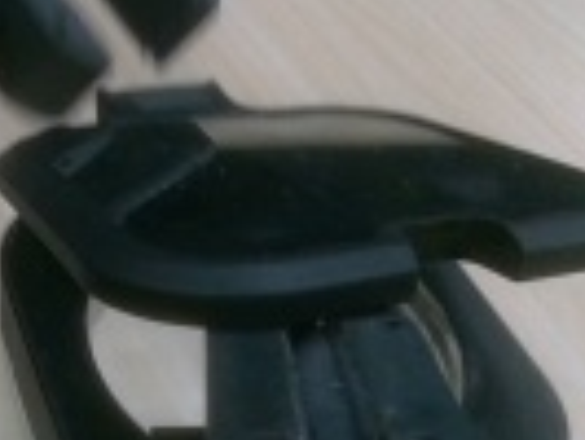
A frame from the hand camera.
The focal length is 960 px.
Straight-line distance, the point at (213, 2) to the point at (200, 55)? Give it in centimeters. Format: JSON
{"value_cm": 15.1}
Estimate depth: the point at (164, 46). Give it in centimeters. Format: JSON
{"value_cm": 20.4}
Is it more than 31 centimetres from the camera to the point at (213, 2)? Format: JSON
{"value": false}
Who's closer to the camera, the point at (525, 134) or the point at (354, 358)? Format: JSON
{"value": "point at (354, 358)"}
Which is the closer of the two, the point at (50, 213) or the point at (543, 354)? Format: JSON
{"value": "point at (50, 213)"}
What distance separates the point at (200, 55) from the camera? Give it in centimeters. Format: JSON
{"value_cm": 34.8}
Give the 3D distance separating the point at (354, 358) and the point at (164, 46). Give it in centimeters. Format: JSON
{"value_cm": 12.8}
